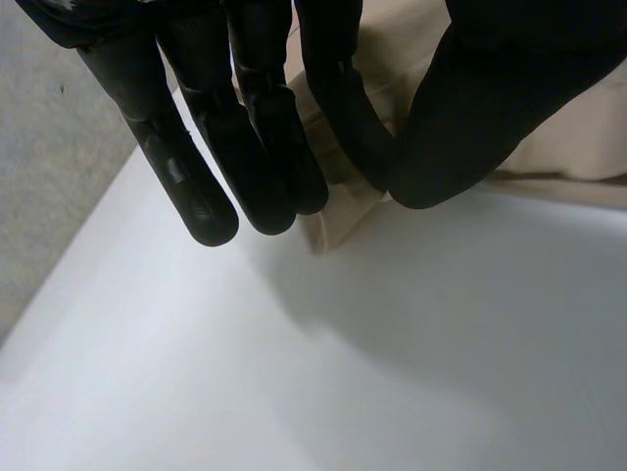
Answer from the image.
In camera coordinates, the spot at column 120, row 125 has a depth of 49.0cm.
A string stretched from the spot at column 80, row 93 to the spot at column 87, row 120 would measure 3.1cm.
The spot at column 32, row 156 sits 44.9cm from the camera.
The spot at column 24, row 340 has a depth from the camera of 45.1cm.
